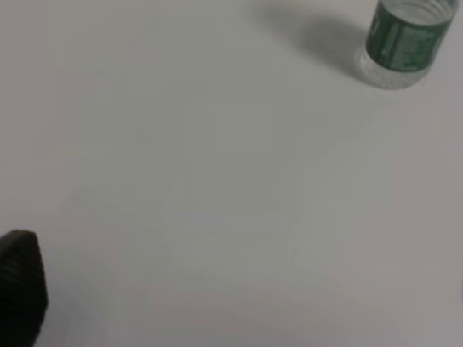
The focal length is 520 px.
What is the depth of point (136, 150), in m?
0.41
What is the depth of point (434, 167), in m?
0.41
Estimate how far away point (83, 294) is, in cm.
33.8
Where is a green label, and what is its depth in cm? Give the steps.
Position in the image: (402, 45)
Edge pixels: (376, 12), (444, 34)
Size in the image = √((444 − 376)² + (34 − 12)²) = 71 px
Actual size ≈ 5.4 cm
Distance = focal length × actual size / size in the image = 520 × 5.4 / 71 = 39.5 cm
